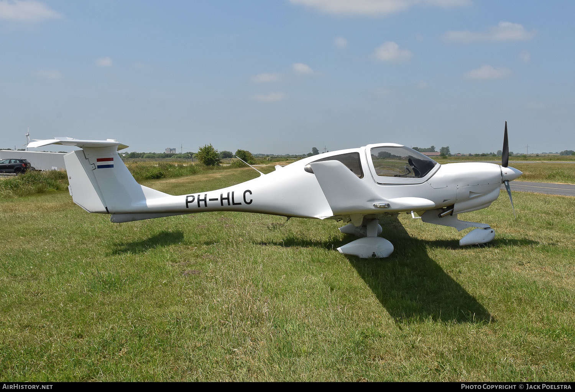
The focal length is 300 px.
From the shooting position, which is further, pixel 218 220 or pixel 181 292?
pixel 218 220

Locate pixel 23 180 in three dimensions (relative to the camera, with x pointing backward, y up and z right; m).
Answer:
(-18.80, 0.97, -16.27)

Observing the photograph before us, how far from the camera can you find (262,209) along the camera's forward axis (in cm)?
689

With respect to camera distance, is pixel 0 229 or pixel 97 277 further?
pixel 0 229

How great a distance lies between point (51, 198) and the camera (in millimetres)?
16250

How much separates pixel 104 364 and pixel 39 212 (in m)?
12.1

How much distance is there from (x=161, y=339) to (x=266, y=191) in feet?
12.6

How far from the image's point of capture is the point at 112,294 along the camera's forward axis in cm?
463

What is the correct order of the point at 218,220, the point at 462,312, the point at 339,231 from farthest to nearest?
the point at 218,220 → the point at 339,231 → the point at 462,312

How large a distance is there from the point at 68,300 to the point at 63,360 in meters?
1.52

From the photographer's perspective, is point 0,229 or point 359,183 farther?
point 0,229

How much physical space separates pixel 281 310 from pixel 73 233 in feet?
24.0

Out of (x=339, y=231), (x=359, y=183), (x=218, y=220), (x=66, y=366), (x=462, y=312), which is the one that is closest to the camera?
(x=66, y=366)

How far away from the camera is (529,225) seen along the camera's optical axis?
859 cm

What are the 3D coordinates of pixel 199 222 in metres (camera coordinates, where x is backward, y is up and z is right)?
(-9.73, -0.86, -2.82)

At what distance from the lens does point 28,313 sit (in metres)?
4.11

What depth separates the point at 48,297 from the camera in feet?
14.9

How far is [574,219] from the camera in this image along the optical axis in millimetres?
8875

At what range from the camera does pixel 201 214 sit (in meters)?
11.5

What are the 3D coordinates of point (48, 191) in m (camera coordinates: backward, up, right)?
(-19.36, 0.32, -15.22)

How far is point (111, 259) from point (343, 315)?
4.87 m

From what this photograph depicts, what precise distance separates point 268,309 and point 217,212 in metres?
8.31

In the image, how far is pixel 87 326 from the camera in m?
3.84
